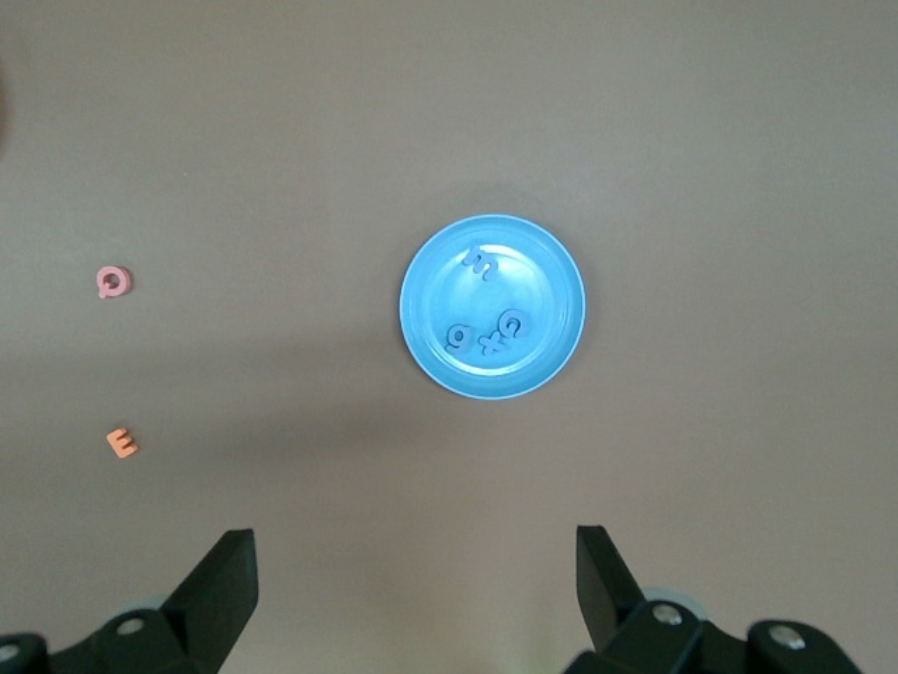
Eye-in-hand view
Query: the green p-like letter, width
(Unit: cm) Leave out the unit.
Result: Green p-like letter not found
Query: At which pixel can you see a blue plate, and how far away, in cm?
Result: (540, 281), 59.3cm
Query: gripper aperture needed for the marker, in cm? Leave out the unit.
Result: No marker in view
